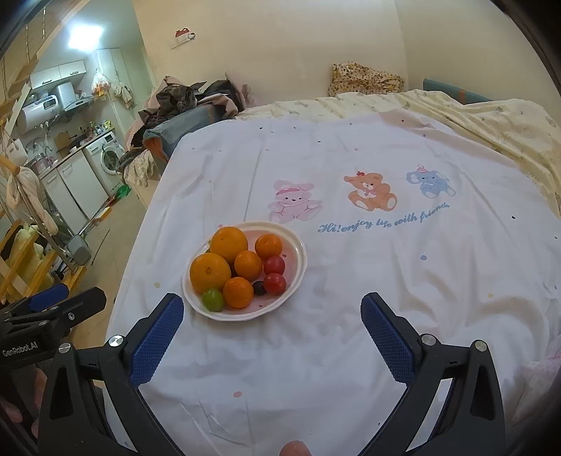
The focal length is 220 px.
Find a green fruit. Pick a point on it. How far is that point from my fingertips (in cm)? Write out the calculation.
Where the fingertips would meet: pixel (273, 292), depth ≈ 12.9 cm
Green fruit: pixel (213, 300), depth ≈ 27.0 cm
Forward = object depth - fingertip depth = 27.0 - 12.9 = 14.1 cm
Right of the fingertips ≈ -7.9 cm
Down from the fingertips ≈ 5.2 cm
Straight-line distance = √(forward² + right² + down²) = √(14.1² + (-7.9)² + 5.2²) = 17.0 cm
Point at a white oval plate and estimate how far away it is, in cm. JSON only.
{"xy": [298, 245], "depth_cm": 33.3}
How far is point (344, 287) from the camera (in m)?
0.275
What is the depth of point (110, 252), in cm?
133.6
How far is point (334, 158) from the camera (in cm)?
53.5
